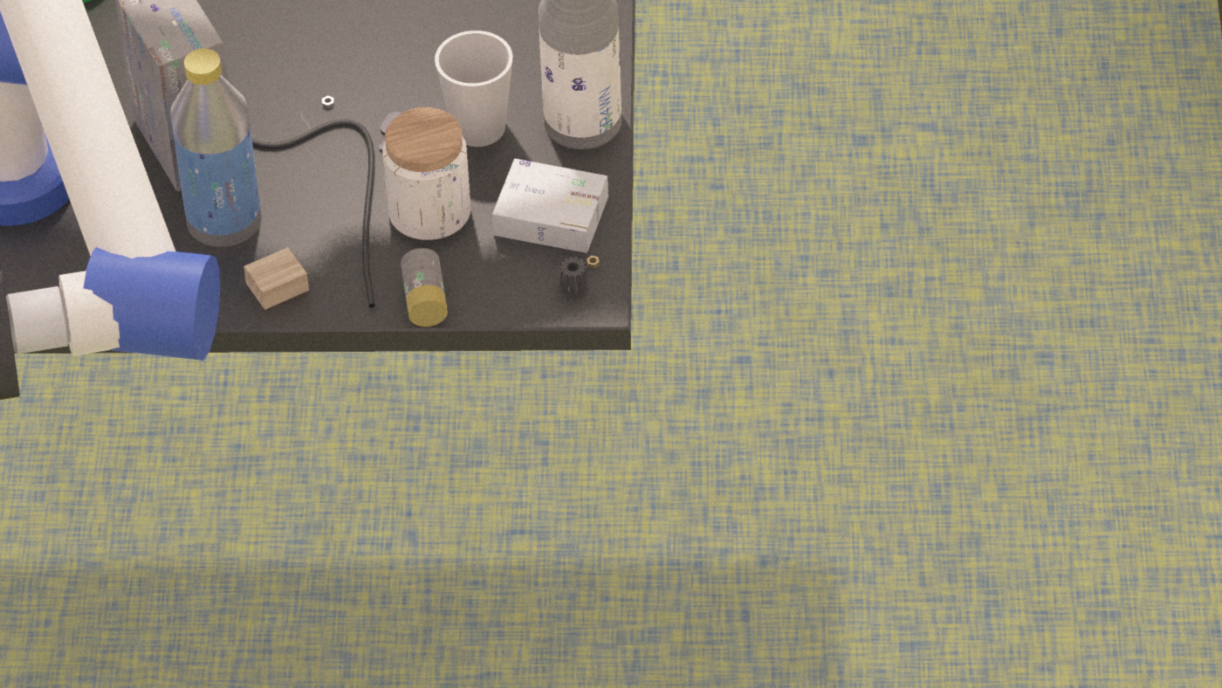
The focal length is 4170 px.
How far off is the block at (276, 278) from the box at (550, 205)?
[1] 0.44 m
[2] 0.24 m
[2]
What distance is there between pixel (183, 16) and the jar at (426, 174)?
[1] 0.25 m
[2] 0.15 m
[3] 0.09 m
[1]
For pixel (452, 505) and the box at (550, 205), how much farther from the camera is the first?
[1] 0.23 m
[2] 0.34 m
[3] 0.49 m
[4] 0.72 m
[4]
